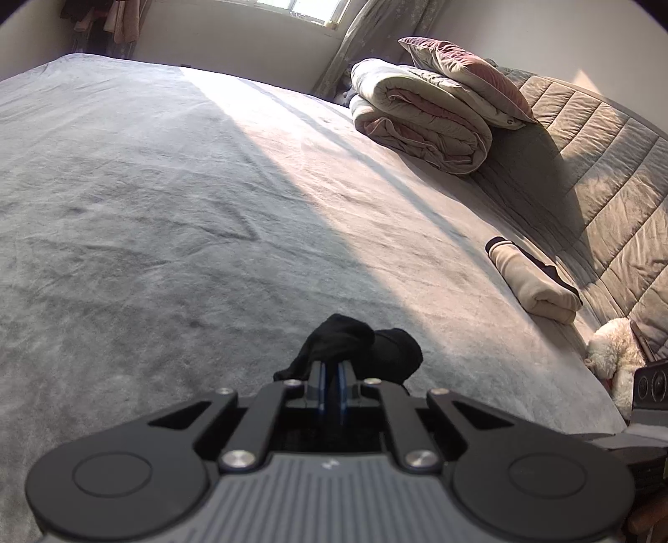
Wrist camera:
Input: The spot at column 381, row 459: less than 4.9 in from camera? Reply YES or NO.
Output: YES
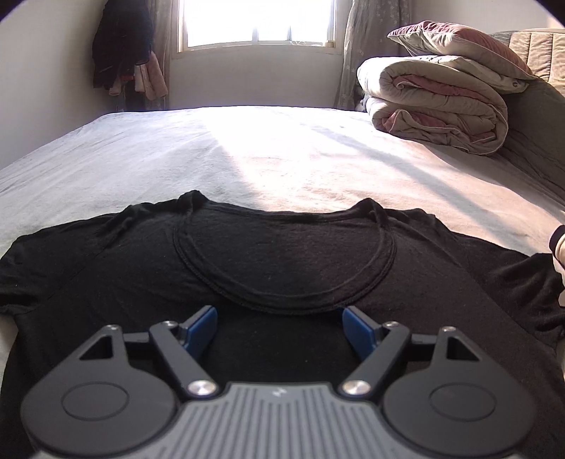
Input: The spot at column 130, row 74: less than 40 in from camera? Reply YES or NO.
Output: NO
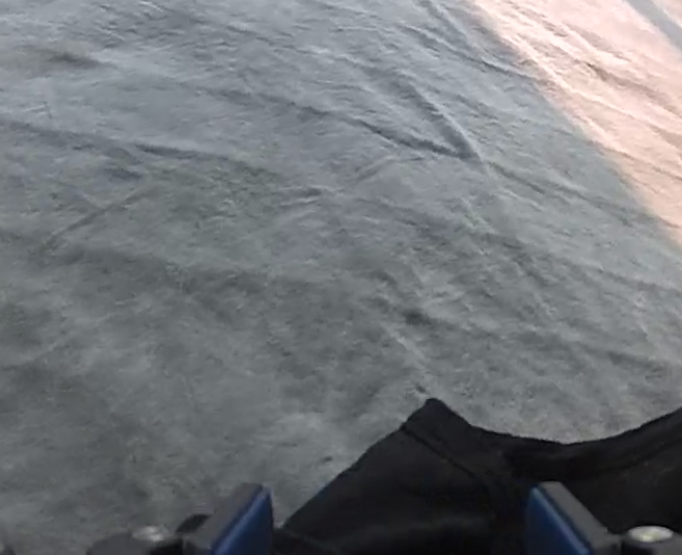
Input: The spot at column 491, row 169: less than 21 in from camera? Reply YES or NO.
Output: YES
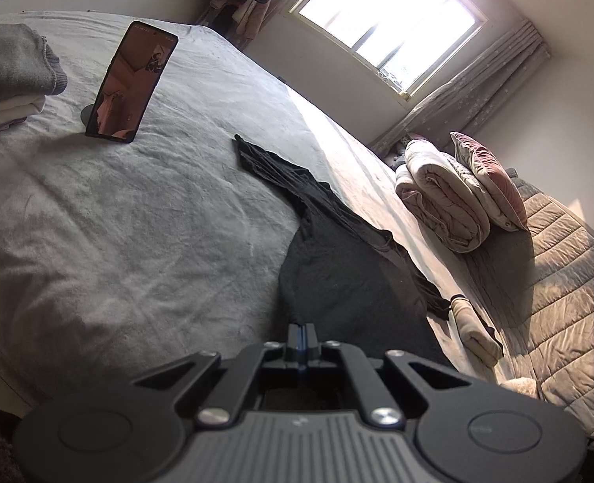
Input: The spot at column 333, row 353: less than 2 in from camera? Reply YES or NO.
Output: NO
